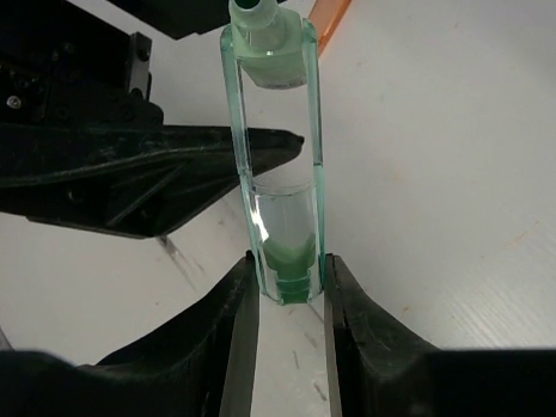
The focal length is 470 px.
**How much extra depth does the surface at <499, 188> have over the surface at <156, 410> in mm? Tell me briefly.**
By about 275 mm.

**what depth is the surface at <417, 77> at
Answer in mm. Tell me briefly.**
Roughly 356 mm from the viewpoint.

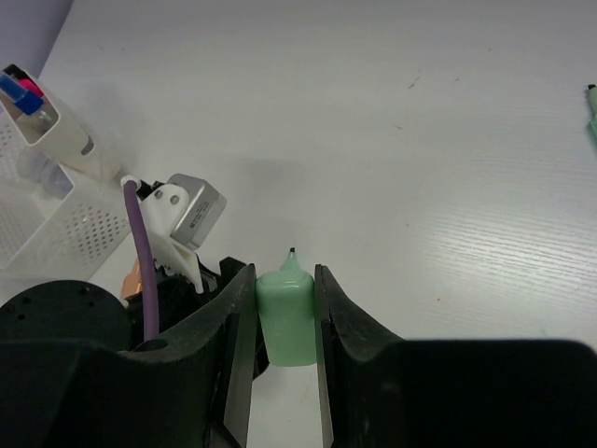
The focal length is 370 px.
**what depth is the surface at <363, 100> at
Answer in mm. Tell me briefly.**
Roughly 411 mm from the viewpoint.

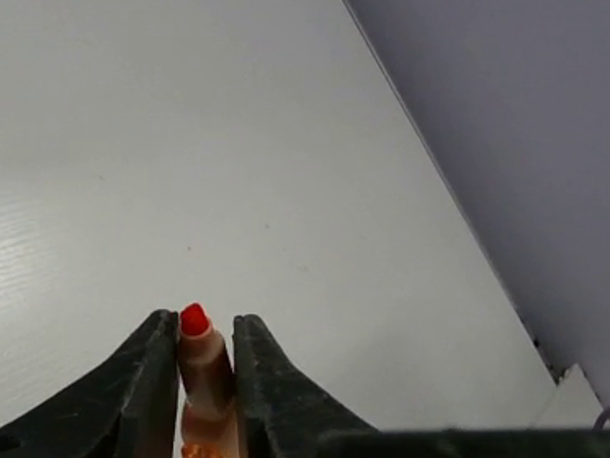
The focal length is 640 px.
**what depth is the surface at <270, 136> at
Answer in mm. Tell me briefly.**
Roughly 528 mm from the viewpoint.

